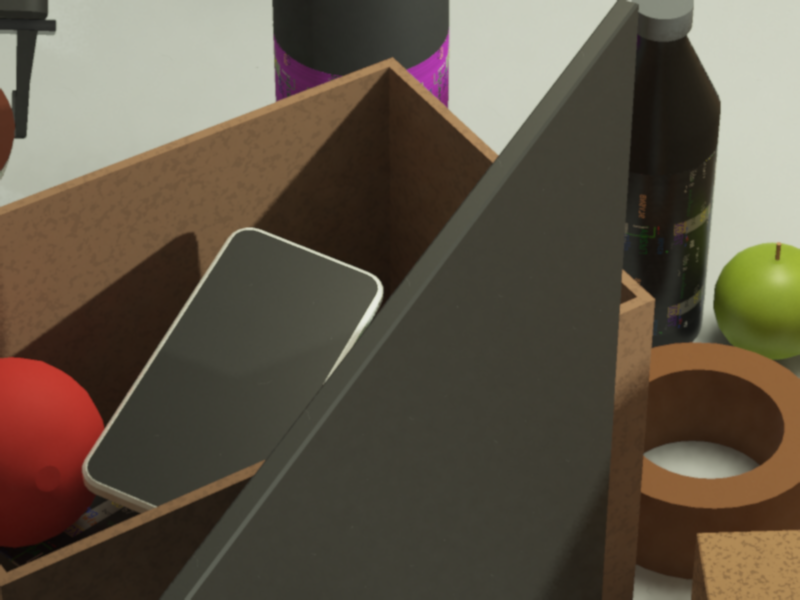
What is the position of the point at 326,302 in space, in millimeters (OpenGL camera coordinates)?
(-32, -1, -1289)

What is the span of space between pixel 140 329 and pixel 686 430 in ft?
0.956

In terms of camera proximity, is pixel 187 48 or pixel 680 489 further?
pixel 187 48

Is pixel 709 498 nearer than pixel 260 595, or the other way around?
pixel 260 595

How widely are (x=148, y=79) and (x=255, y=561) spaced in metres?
0.857

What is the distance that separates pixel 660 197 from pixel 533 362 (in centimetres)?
39.6

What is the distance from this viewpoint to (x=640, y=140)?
1431 mm

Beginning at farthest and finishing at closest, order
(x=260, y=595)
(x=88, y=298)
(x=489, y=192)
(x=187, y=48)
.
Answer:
1. (x=187, y=48)
2. (x=88, y=298)
3. (x=489, y=192)
4. (x=260, y=595)

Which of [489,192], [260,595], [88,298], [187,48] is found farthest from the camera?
[187,48]

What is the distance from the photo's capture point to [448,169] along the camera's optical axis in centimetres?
132.8

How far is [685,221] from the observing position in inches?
57.76

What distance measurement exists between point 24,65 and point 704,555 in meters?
0.437

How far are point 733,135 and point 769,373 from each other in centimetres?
25.6

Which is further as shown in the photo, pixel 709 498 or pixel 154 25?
pixel 154 25

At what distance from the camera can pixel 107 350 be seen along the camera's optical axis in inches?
52.92

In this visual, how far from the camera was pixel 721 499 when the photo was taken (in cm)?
137.5

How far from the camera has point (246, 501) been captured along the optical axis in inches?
34.17

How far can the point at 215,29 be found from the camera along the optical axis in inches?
68.52

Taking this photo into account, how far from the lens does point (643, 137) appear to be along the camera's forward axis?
4.693ft

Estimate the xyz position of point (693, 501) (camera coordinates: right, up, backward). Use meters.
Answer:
(0.136, -0.093, -1.374)

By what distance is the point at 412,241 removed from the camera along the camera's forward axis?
4.552ft

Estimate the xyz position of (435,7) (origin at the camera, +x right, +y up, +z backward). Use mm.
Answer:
(17, 142, -1442)

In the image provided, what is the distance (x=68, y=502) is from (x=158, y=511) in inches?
5.04
